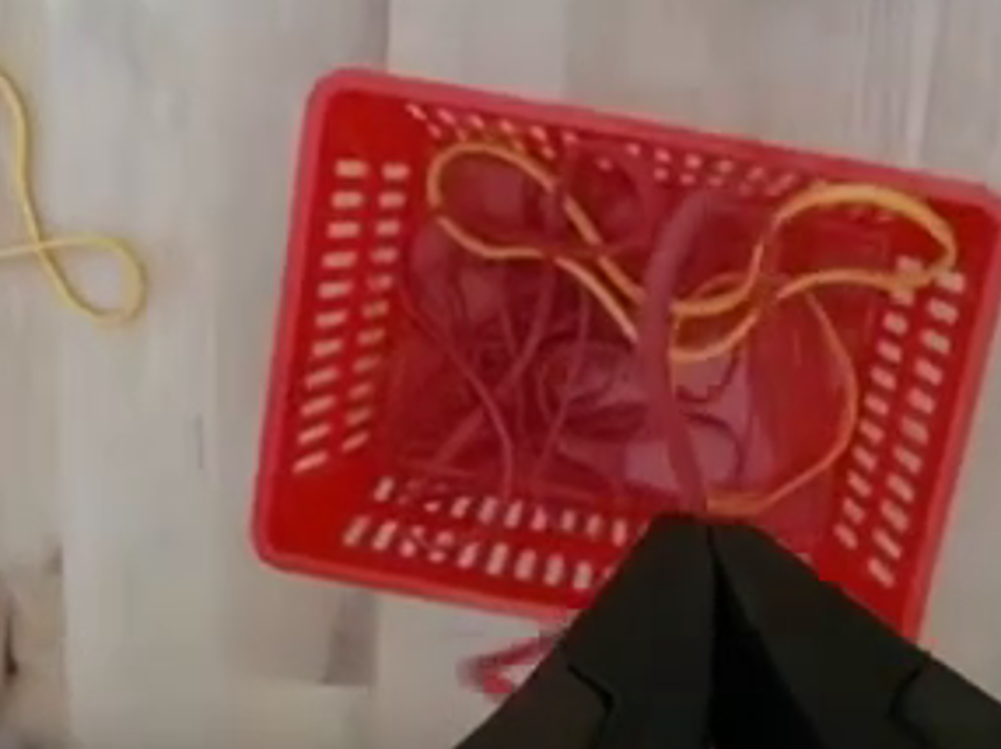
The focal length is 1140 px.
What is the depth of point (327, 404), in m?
0.272
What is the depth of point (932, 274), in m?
0.265
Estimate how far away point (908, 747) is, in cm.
6.3
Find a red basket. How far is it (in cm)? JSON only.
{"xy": [351, 341], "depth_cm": 28.0}
